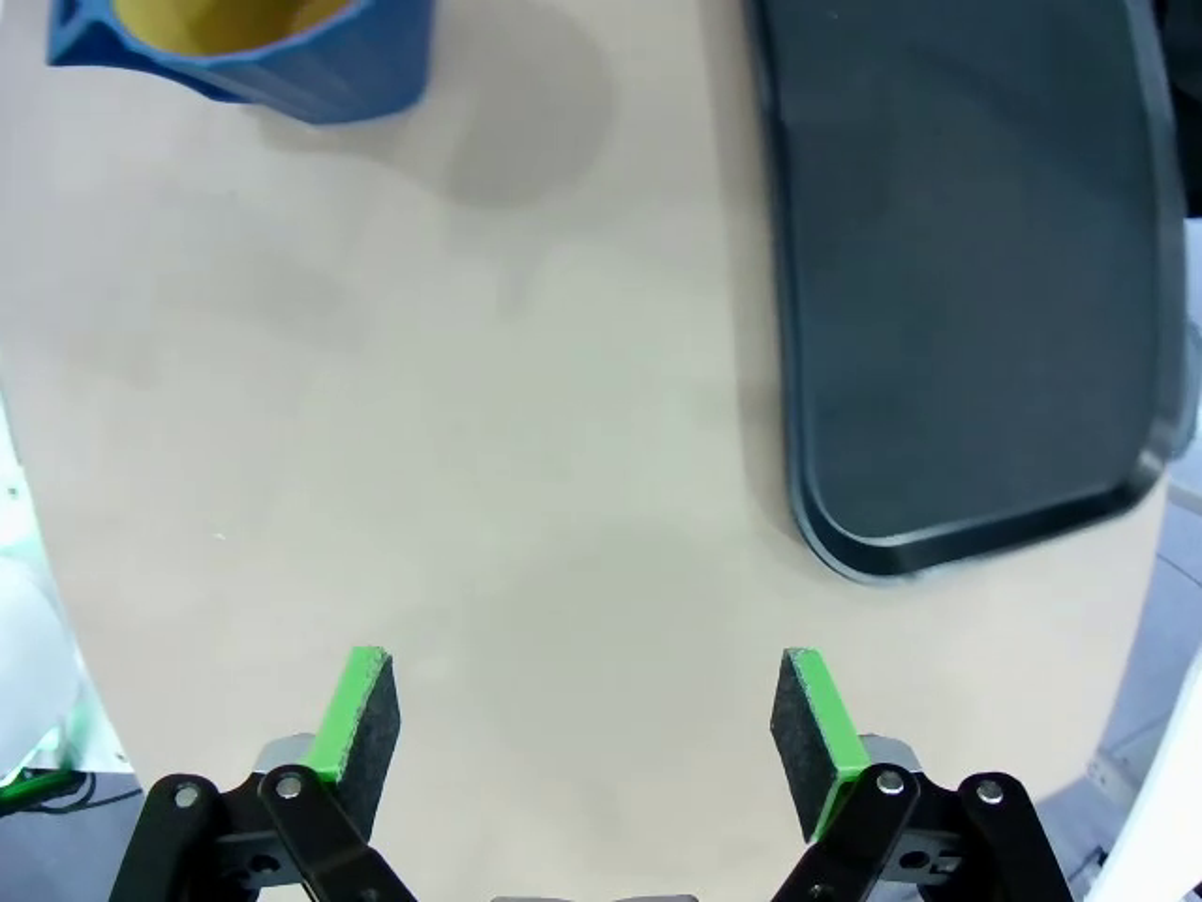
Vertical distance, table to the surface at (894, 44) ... 0.0 inches
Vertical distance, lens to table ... 9.5 inches
